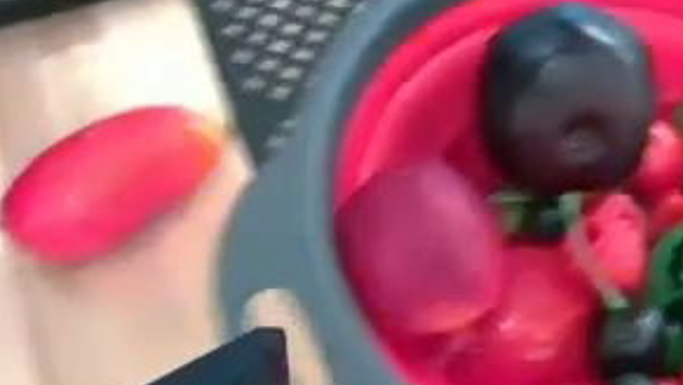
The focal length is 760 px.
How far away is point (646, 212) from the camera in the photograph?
0.239 m

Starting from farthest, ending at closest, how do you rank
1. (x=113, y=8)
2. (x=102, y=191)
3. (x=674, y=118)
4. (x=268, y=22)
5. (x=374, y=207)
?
1. (x=113, y=8)
2. (x=102, y=191)
3. (x=268, y=22)
4. (x=674, y=118)
5. (x=374, y=207)

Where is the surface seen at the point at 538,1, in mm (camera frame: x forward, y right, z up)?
(260, 68, 66)

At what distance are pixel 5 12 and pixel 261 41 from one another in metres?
0.269

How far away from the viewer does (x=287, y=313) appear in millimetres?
194

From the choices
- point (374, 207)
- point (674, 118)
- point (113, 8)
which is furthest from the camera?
point (113, 8)

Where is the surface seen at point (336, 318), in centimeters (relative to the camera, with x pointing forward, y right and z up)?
(18.6, 0.0, -3.0)

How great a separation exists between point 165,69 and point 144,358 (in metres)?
0.193

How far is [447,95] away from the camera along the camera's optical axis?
0.259 metres

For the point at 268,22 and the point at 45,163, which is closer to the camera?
the point at 268,22

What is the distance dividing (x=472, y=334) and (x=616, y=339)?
4.5 centimetres

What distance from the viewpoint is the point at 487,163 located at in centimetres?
23.0

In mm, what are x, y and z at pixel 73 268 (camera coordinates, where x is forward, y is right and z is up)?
(448, -143, -43)

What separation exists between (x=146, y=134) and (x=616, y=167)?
0.931 feet

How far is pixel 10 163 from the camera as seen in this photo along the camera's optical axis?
19.29 inches

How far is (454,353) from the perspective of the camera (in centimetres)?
22.6

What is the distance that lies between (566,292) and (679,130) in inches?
3.12

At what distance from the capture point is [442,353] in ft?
0.736

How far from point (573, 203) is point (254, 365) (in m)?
0.148

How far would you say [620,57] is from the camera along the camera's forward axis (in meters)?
0.207

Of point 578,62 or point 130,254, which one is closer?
point 578,62

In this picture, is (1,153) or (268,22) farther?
(1,153)

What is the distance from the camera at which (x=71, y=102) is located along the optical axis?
0.510 metres
